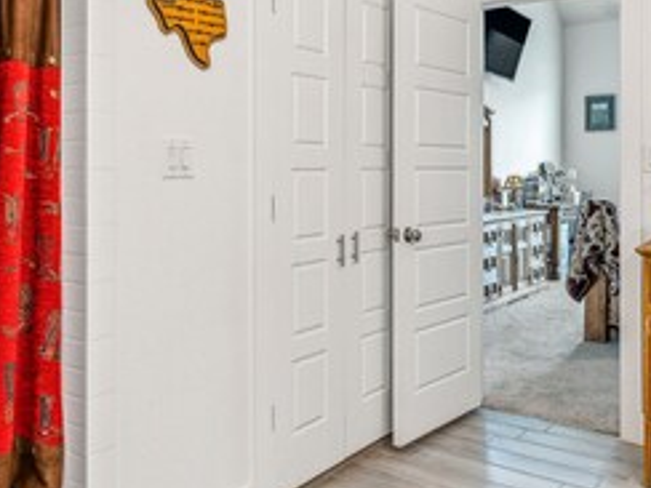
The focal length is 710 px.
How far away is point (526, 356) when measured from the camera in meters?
4.70

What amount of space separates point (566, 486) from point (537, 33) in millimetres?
5819

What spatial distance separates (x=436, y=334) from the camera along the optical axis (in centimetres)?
331

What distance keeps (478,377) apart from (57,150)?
252 centimetres

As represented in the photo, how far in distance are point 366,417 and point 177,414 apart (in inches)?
44.9

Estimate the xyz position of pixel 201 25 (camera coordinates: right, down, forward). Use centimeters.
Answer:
(-39, -70, 218)

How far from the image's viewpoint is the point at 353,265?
299 centimetres

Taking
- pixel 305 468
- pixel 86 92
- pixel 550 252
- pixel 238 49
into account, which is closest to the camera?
pixel 86 92

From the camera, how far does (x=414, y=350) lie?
3.17 meters

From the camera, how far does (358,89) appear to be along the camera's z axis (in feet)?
9.65

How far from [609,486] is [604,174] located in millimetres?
5906

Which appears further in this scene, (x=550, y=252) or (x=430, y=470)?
(x=550, y=252)

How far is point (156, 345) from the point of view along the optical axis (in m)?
2.17

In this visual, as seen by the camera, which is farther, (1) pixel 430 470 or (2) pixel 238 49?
(1) pixel 430 470

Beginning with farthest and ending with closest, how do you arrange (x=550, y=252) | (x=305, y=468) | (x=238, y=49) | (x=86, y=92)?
(x=550, y=252) → (x=305, y=468) → (x=238, y=49) → (x=86, y=92)

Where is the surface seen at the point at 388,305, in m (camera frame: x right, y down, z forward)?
(0.29, 0.26, 3.24)

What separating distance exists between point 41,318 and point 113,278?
0.70 feet

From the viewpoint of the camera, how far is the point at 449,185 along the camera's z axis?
334cm

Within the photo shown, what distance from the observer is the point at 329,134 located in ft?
9.20

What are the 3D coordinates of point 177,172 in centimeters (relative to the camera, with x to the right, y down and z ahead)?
(-45, -23, 217)

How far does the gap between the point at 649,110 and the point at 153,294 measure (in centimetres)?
226

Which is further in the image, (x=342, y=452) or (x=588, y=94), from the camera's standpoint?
(x=588, y=94)

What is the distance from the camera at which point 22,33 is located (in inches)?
72.2
